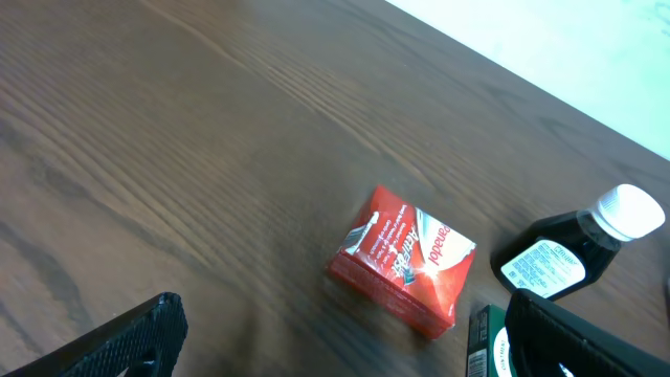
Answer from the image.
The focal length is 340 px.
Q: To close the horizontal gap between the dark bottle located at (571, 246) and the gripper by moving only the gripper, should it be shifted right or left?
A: right
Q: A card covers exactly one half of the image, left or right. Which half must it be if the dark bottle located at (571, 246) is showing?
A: left
